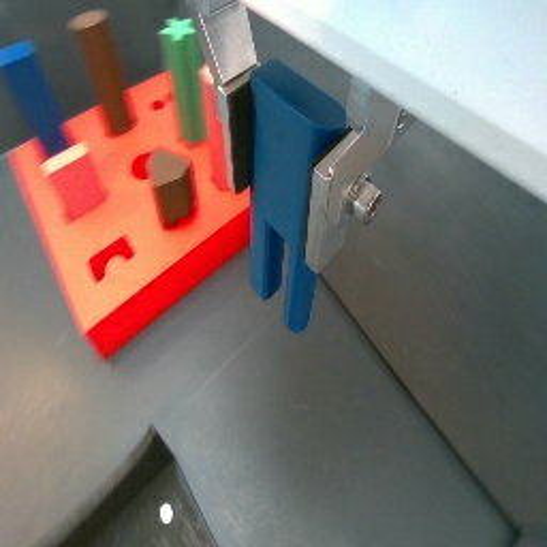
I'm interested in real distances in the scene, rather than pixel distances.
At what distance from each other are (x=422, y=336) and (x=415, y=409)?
55 millimetres

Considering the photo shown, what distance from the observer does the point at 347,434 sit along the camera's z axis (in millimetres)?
315

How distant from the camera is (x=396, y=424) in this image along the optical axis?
321 millimetres

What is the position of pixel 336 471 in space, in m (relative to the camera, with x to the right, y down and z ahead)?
(0.063, 0.135, 0.302)

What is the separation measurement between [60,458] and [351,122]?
0.333m

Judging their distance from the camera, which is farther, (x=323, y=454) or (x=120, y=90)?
(x=120, y=90)

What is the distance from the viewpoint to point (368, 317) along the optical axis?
350 millimetres

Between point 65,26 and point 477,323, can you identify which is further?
point 65,26

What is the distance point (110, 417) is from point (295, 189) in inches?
11.04

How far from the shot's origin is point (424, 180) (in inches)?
12.51

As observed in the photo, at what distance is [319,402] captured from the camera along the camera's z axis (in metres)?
0.328

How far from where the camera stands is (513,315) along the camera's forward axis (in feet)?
0.909

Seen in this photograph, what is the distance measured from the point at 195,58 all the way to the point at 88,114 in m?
0.177

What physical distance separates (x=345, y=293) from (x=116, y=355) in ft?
0.810

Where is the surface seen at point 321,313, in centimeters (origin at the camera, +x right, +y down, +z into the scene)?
(6.0, 3.3, 37.0)

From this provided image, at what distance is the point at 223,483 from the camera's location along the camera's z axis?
29.5 cm

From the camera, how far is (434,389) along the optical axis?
12.32 inches

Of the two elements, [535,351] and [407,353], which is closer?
[535,351]

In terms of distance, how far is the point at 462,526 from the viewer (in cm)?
28.5

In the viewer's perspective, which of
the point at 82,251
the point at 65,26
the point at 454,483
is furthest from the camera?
the point at 65,26

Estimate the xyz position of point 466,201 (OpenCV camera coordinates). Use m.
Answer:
(0.179, -0.048, 0.297)

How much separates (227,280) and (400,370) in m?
0.198

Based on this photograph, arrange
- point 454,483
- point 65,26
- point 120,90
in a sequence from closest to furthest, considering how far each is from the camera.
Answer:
point 454,483
point 120,90
point 65,26
